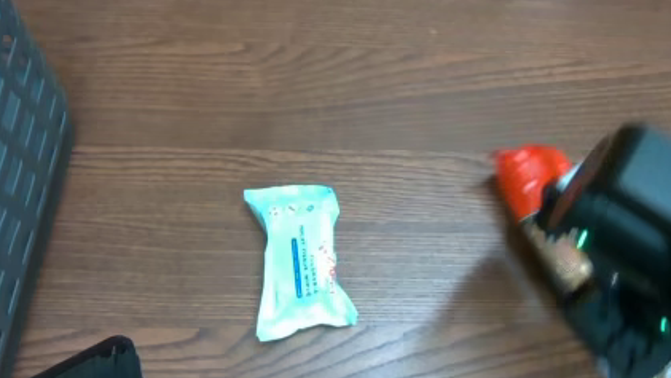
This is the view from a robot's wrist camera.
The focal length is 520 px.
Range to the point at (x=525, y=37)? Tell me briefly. It's about 21.7 inches away.
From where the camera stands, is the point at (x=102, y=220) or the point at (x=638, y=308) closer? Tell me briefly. It's the point at (x=638, y=308).
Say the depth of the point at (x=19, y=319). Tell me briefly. The depth is 16.5 inches.
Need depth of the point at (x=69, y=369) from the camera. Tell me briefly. The depth is 3.3 inches.
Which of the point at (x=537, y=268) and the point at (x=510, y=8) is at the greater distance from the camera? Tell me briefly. The point at (x=510, y=8) is the more distant one.
